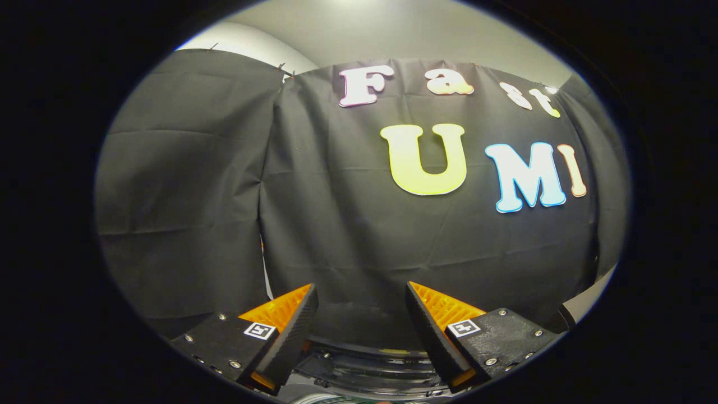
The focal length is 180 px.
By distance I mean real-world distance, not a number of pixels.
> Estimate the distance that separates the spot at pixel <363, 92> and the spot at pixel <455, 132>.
45.1 cm.
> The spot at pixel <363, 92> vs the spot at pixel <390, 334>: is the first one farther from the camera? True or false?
True.
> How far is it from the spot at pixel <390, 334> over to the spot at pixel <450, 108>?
107.8 cm.
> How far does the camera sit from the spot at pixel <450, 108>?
61.2 cm.
